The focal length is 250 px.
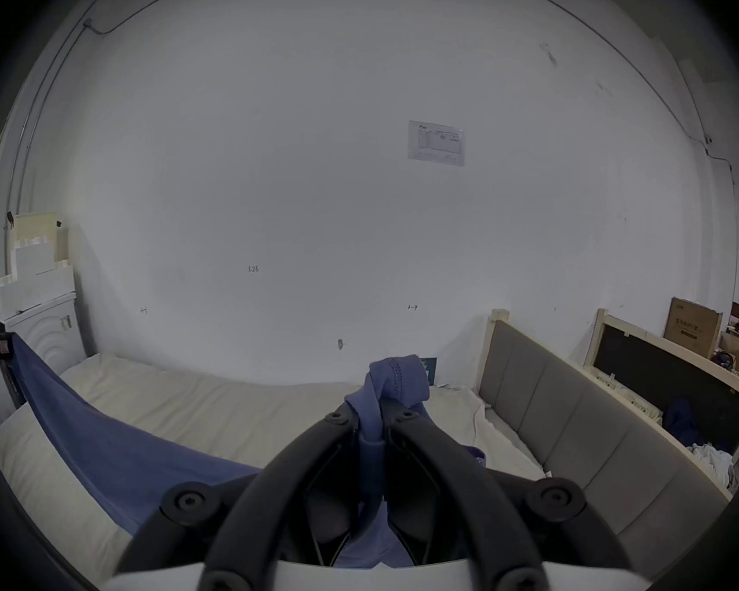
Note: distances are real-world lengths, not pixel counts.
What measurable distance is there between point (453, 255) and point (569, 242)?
651 millimetres

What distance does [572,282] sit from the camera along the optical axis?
0.953m

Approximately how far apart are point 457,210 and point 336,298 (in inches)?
22.21

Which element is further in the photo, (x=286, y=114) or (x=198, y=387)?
(x=198, y=387)

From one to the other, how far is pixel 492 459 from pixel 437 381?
0.490m

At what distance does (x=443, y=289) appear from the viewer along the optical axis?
92.2 centimetres

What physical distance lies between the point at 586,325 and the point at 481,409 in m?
0.914

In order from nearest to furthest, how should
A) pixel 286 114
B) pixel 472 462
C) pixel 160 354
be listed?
pixel 472 462 < pixel 286 114 < pixel 160 354

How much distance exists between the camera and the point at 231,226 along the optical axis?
0.819 meters

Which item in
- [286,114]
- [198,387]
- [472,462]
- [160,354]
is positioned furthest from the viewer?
[160,354]

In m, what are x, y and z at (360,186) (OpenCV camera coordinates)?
(-0.034, -0.387, 0.821)

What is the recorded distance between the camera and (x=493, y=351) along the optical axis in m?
0.840

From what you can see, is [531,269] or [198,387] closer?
[198,387]

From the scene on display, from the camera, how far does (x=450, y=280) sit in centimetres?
91.5

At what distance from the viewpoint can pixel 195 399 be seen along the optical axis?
72.0cm

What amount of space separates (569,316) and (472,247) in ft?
2.333

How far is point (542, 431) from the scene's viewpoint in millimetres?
489

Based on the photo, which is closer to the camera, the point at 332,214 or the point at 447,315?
the point at 332,214

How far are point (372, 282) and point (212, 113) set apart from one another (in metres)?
1.000

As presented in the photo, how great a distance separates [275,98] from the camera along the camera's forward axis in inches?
28.06

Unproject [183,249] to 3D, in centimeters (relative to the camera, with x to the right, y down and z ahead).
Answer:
(-77.1, -19.0, 82.1)

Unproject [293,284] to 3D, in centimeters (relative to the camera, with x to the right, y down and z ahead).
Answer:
(-28.1, -4.2, 88.3)

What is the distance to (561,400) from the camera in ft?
1.498
